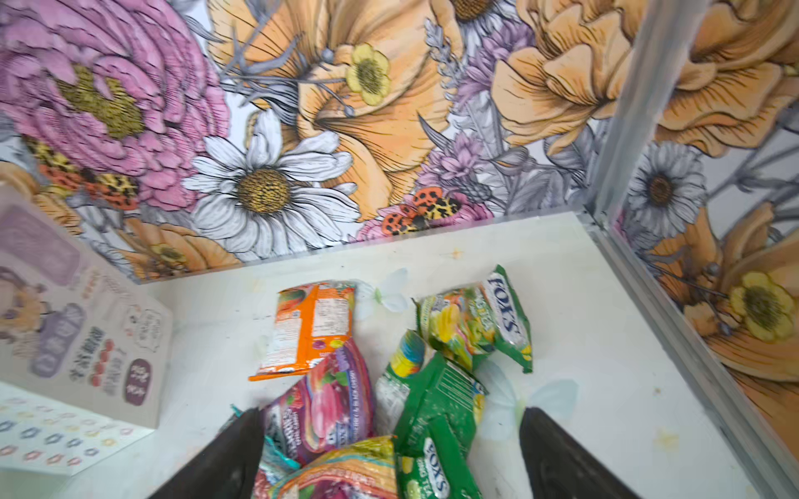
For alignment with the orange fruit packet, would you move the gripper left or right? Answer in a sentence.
The lateral correction needed for the orange fruit packet is to the left.
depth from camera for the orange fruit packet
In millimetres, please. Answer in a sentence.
The camera depth at the orange fruit packet is 418 mm.
